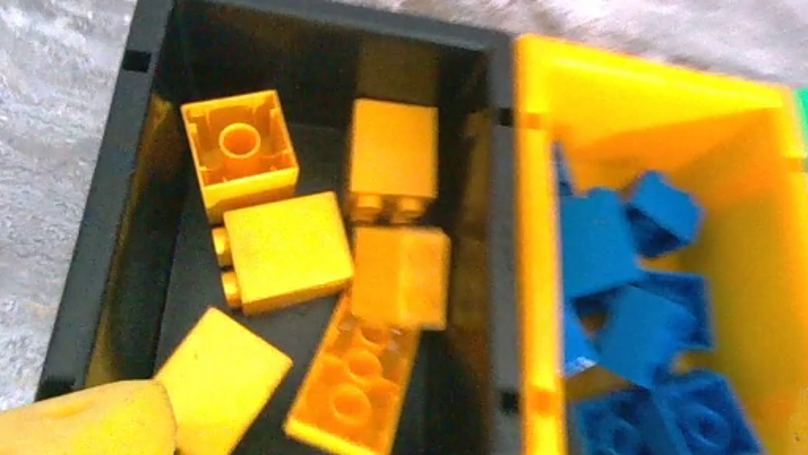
The planar move that aligns the end effector with the blue brick at [701, 436] is 81 mm to the right and 108 mm down.
The z-distance from the camera to the blue brick at [701, 436] is 224 mm.
Relative to the end effector, the yellow brick at [223, 372] falls on the left.
Right now, the yellow-orange bin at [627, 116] is 184 mm from the gripper tips.
The yellow brick at [223, 372] lies ahead of the gripper tips, along the gripper axis, by 80 mm.
